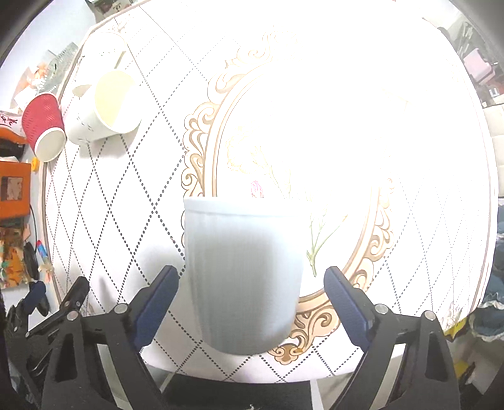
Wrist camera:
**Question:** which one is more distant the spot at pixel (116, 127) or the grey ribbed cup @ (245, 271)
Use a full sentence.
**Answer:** Of the spot at pixel (116, 127) and the grey ribbed cup @ (245, 271), the more distant from the viewpoint is the spot at pixel (116, 127).

